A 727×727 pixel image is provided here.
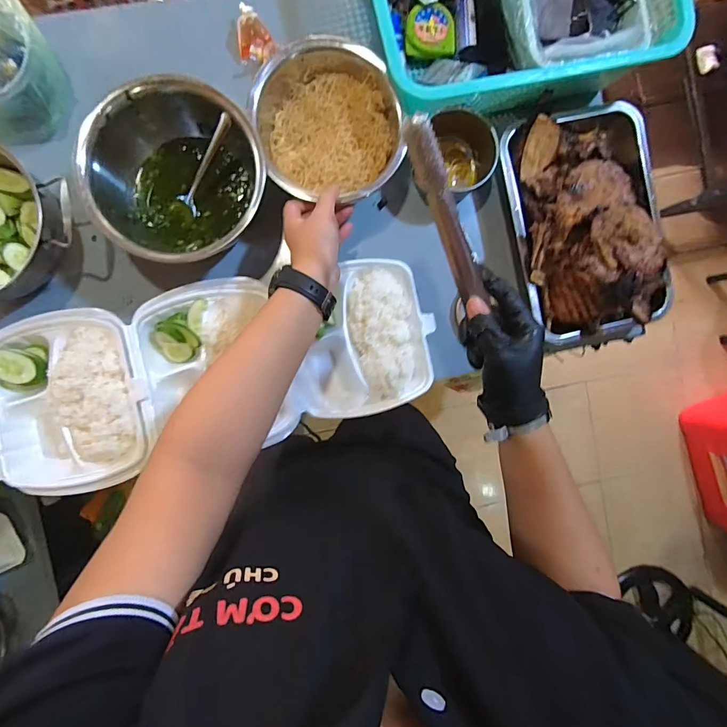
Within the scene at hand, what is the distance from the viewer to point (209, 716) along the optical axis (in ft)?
0.568

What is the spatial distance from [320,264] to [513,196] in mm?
305

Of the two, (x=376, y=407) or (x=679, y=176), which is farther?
(x=679, y=176)

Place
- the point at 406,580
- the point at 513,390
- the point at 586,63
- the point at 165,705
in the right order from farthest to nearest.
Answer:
the point at 586,63, the point at 513,390, the point at 406,580, the point at 165,705

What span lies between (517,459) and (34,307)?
642 millimetres

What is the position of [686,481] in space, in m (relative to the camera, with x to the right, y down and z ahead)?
(1.333, 0.487, 1.582)

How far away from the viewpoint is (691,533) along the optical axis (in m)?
1.573

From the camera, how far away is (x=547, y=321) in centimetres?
54.6

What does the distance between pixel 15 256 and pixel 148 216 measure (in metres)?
0.163

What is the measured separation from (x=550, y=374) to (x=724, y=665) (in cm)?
141.7

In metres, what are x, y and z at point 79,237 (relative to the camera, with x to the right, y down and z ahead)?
(-0.389, -0.172, 0.525)

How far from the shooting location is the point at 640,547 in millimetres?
1586

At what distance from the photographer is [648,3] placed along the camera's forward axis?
48.8 cm

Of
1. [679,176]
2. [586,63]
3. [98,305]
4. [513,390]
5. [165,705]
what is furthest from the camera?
[679,176]

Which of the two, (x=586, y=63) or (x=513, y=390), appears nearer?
(x=513, y=390)

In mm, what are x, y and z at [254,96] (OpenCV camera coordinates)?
(-129, -316, 455)

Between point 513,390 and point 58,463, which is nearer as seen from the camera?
point 513,390

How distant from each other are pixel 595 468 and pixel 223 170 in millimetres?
1651

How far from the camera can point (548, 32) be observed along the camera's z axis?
50.5 cm

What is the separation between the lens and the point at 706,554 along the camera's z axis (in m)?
1.594

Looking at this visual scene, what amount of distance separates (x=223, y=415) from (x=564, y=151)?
54.9cm

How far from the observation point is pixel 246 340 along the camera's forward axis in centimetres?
37.0

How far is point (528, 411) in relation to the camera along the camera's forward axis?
1.175ft
